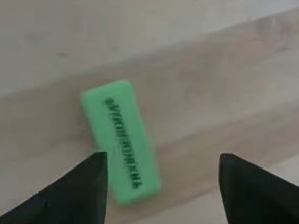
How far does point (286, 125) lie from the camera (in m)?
0.173

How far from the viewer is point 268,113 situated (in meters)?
0.168

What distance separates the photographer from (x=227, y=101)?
0.525ft

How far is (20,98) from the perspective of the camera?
134 millimetres

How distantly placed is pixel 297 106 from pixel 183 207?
0.257ft

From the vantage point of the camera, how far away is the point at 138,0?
137 millimetres

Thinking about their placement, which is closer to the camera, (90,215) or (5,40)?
(90,215)

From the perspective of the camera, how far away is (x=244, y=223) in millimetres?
89

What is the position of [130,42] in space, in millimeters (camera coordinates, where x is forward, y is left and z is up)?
(141, 8, 30)

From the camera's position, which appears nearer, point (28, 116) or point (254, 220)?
point (254, 220)

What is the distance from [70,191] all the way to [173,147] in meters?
0.087

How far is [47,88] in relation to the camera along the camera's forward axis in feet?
0.446

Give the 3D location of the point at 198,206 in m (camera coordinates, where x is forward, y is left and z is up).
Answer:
(0.170, -0.025, -0.049)

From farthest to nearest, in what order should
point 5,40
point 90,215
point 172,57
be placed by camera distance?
point 172,57
point 5,40
point 90,215

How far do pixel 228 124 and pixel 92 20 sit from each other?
82 millimetres

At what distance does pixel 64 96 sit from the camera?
13.9 centimetres

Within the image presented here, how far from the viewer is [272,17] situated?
15.6cm

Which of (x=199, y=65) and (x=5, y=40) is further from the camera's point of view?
(x=199, y=65)

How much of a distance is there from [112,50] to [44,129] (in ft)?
0.147

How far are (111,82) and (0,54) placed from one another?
47mm

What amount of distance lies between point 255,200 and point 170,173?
82 millimetres

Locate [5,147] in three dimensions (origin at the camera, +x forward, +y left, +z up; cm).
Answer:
(13.7, 6.2, -1.5)

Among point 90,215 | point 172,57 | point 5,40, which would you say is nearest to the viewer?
point 90,215
